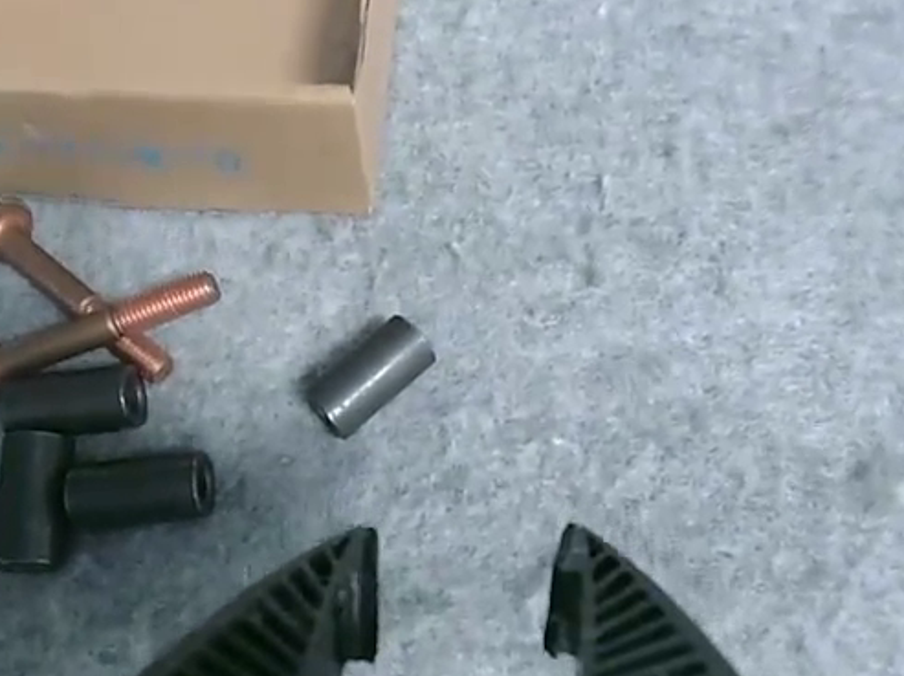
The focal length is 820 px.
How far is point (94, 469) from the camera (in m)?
0.214
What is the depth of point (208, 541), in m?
0.219
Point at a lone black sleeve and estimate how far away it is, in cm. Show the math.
Pixel: (371, 374)
Endpoints: (319, 419), (420, 331)
Apparent size = √((420 − 319)² + (419 − 331)²) = 134 px
Actual size ≈ 3.6 cm
Distance from the camera = focal length × actual size ÷ apparent size = 820 × 3.6 ÷ 134 = 22.0 cm
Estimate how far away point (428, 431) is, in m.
0.228
